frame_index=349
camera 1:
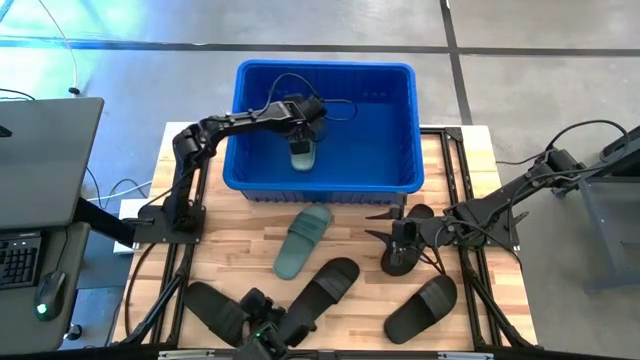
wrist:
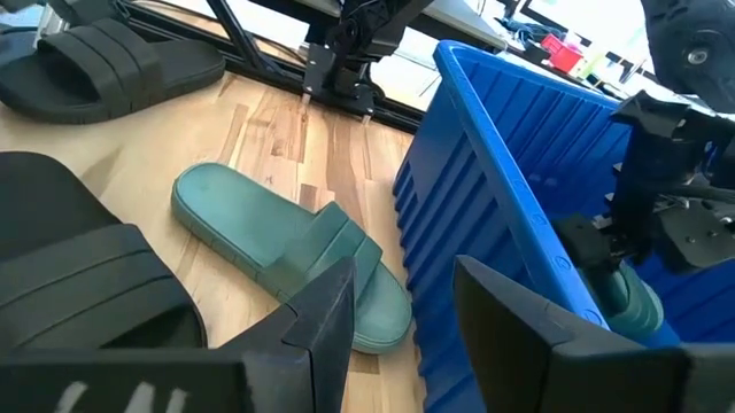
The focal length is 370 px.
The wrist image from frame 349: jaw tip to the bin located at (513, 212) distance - 5.3 inches
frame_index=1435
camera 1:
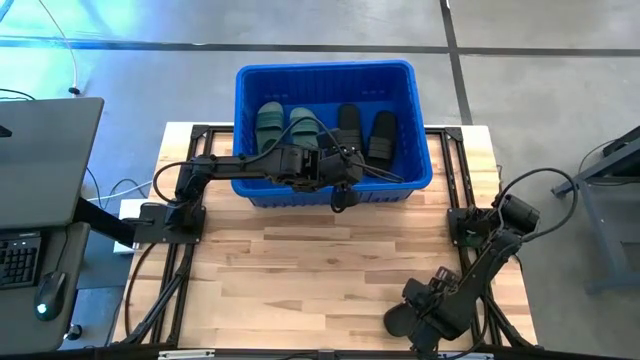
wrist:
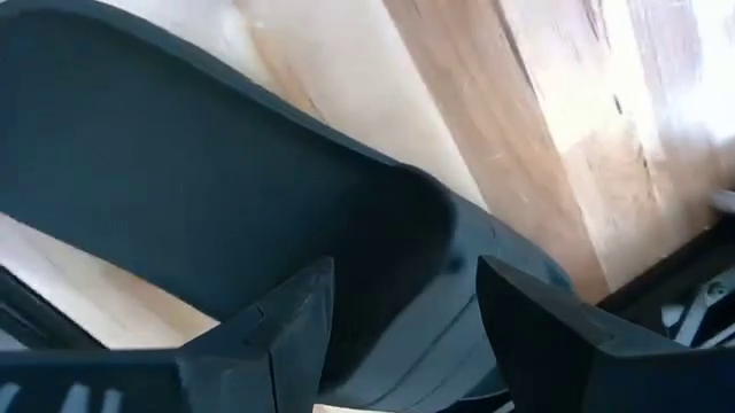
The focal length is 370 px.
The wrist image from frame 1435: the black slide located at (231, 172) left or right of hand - left
